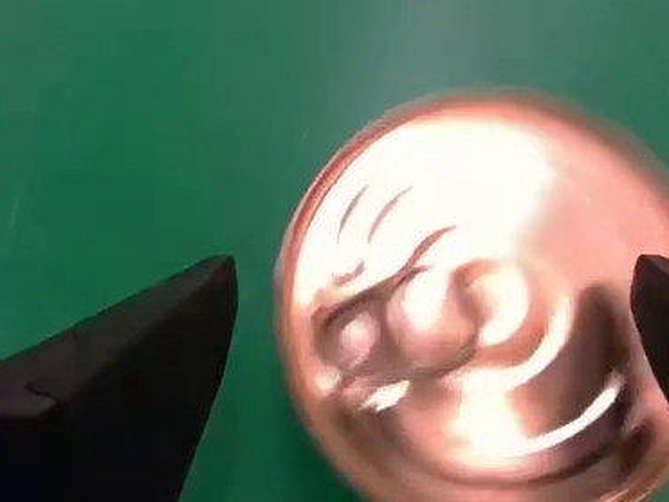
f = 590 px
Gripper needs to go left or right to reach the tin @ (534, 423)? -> From what I can see, right.
